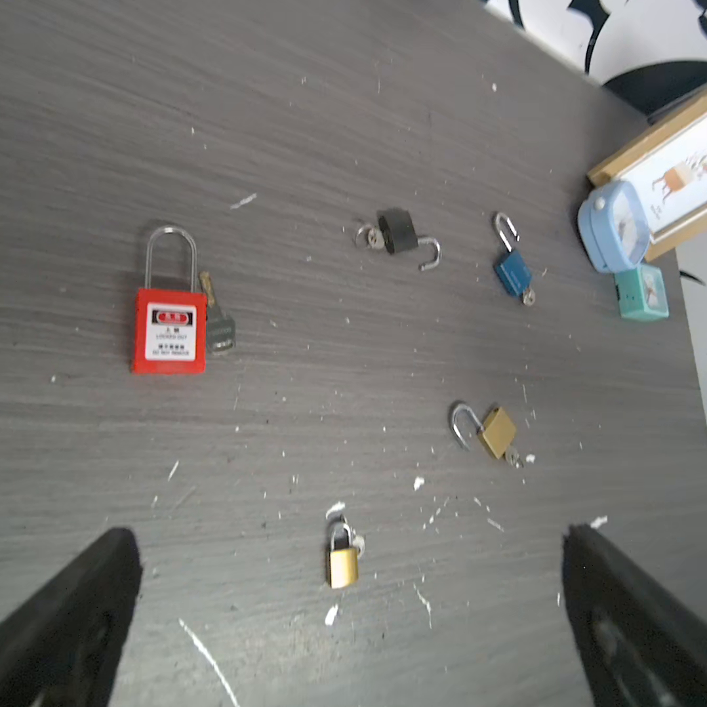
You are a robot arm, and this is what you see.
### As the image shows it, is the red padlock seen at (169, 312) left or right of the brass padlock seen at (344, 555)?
left

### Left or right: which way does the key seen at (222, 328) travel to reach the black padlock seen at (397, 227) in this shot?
right

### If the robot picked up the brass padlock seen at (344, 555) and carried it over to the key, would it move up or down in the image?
up

